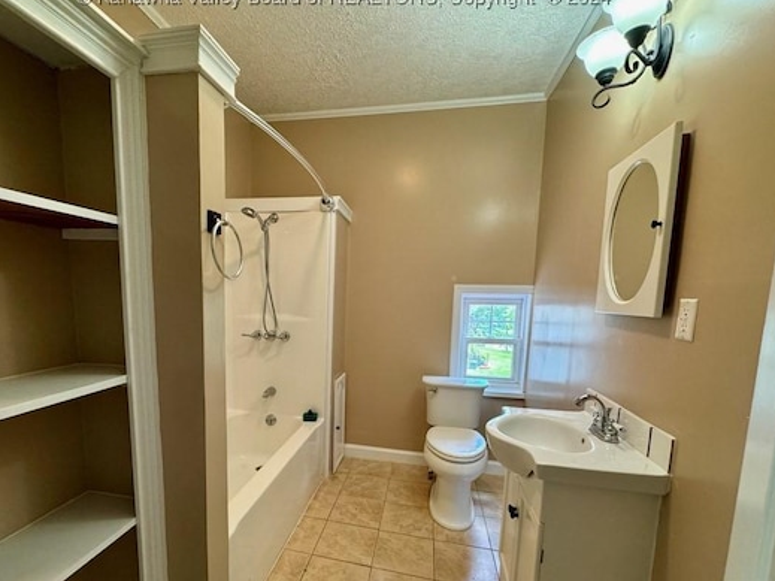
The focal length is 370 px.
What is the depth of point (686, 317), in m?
1.100
